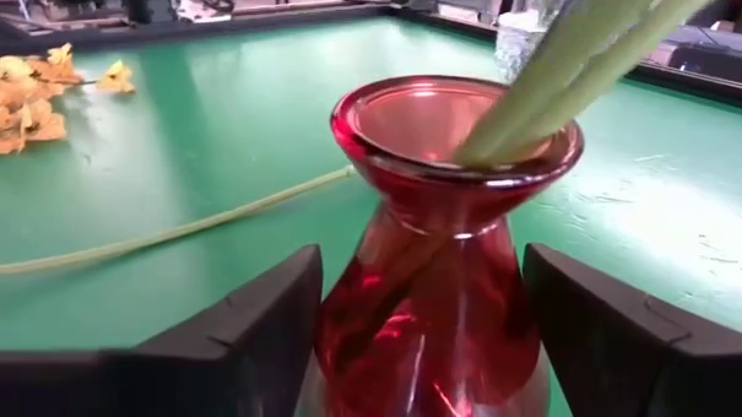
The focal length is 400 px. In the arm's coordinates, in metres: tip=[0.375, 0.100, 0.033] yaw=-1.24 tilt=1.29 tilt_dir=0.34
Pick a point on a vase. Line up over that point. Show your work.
Vase: at (429, 353)
Where the gripper would land: (429, 264)
Gap right in the picture ≈ -0.002 m
Gap up in the picture ≈ -0.028 m
Picture right, in the arm's axes = (cos(yaw), sin(yaw)) = (cos(-1.24), sin(-1.24)) = (0.325, -0.946)
Picture up, in the arm's axes = (-sin(yaw), cos(yaw)) = (0.946, 0.325)
Move = gap right × picture right + gap up × picture up = -0.002 × (0.325, -0.946) + (-0.028) × (0.946, 0.325) = (-0.027, -0.007) m
Target = tip + move = (0.375, 0.100) + (-0.027, -0.007) = (0.348, 0.093) m
Length of the move = √((-0.027)² + (-0.007)²) = 0.028 m
Lined up to begin with (within 0.02 m)? 0.028 ≥ 0.02, so no
